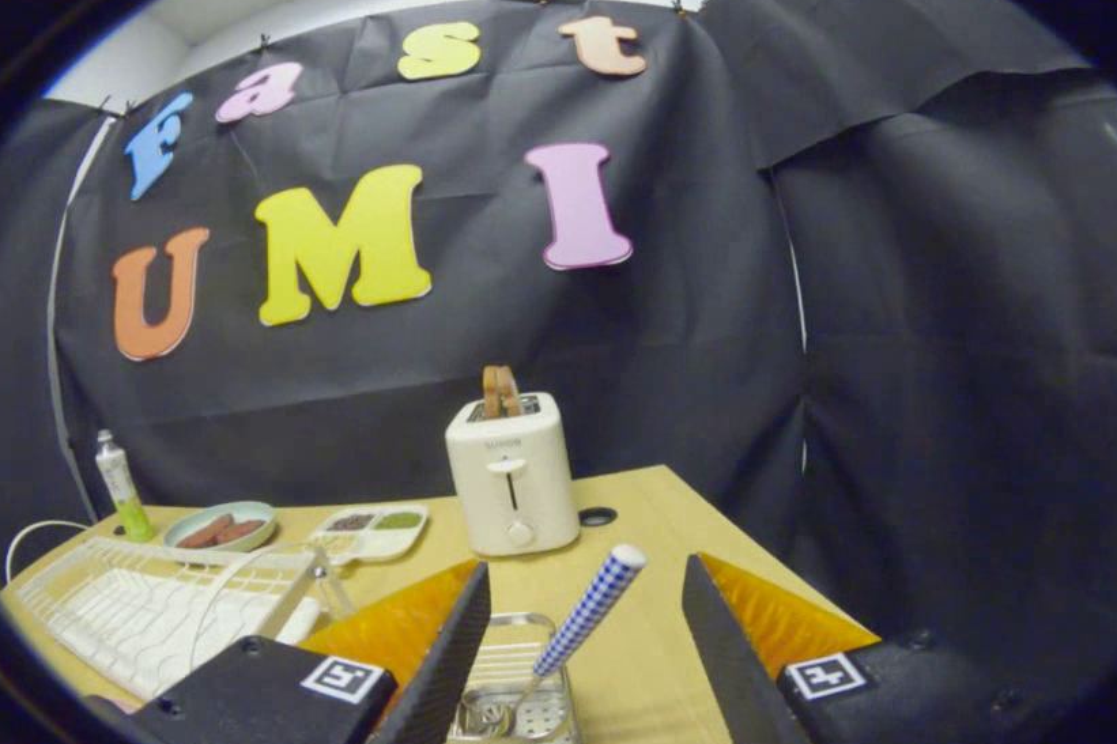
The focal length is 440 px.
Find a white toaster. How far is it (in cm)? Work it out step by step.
Location: (506, 449)
Opposite edges: (454, 484), (567, 466)
Size in pixels = sqrt((567 - 454)**2 + (484 - 466)**2) = 114 px
Actual size ~ 11.8 cm
Distance from the camera = focal length * actual size / size in pixels = 440 * 11.8 / 114 = 45.5 cm
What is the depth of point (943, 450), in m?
0.489
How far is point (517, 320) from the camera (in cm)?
74.2
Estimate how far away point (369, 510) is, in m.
0.583
